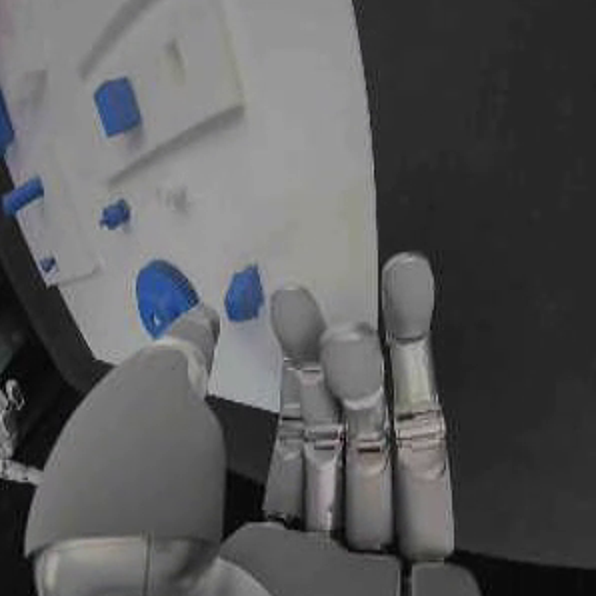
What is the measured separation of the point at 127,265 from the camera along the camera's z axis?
188 mm

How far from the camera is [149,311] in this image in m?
0.171

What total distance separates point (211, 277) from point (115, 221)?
0.247ft

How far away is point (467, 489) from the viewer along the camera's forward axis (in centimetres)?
15.4

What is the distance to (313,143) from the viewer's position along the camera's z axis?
10.9 centimetres

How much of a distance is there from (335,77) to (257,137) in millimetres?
39

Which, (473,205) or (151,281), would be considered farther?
(151,281)

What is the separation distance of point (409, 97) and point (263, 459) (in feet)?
0.831

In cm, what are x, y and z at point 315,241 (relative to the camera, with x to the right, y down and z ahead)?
(0.8, -2.1, 12.7)

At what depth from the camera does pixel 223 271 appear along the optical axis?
0.505 feet

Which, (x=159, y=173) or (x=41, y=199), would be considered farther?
(x=41, y=199)

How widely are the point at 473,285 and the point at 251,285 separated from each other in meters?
0.104

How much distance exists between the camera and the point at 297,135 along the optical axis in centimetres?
10.9

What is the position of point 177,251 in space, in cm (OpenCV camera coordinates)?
(-7.5, -2.6, 16.0)

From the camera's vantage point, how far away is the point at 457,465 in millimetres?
152

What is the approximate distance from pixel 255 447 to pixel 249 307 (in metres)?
0.154

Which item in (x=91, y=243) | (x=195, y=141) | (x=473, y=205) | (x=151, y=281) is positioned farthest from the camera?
(x=91, y=243)

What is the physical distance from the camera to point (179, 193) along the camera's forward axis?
0.136m

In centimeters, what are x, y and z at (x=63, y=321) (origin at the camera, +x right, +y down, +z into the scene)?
(-36.6, 1.0, 32.3)

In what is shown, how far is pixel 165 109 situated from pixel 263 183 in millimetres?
58

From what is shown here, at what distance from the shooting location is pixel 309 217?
0.123 m

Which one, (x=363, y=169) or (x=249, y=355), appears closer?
(x=363, y=169)

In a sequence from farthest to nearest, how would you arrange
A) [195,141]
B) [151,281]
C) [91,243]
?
[91,243] > [151,281] > [195,141]
